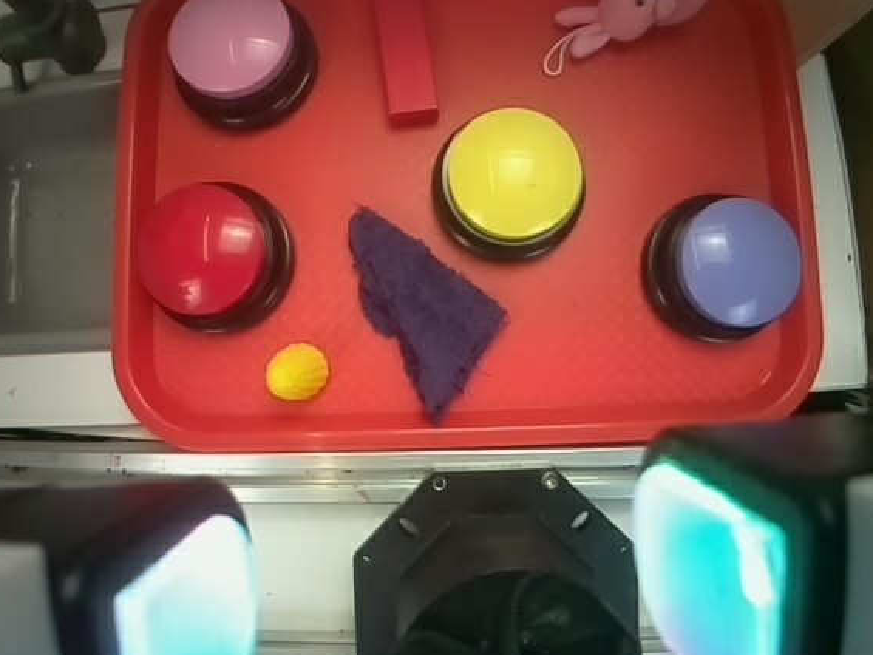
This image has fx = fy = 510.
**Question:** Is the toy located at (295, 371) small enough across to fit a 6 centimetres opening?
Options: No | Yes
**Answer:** Yes

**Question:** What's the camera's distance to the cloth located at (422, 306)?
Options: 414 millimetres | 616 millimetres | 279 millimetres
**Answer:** 279 millimetres

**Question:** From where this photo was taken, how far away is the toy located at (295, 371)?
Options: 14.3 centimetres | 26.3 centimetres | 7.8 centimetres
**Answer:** 26.3 centimetres

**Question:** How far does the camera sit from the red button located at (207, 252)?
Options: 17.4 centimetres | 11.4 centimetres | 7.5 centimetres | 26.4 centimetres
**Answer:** 26.4 centimetres

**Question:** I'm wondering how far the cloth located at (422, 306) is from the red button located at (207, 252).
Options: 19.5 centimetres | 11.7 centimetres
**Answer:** 11.7 centimetres

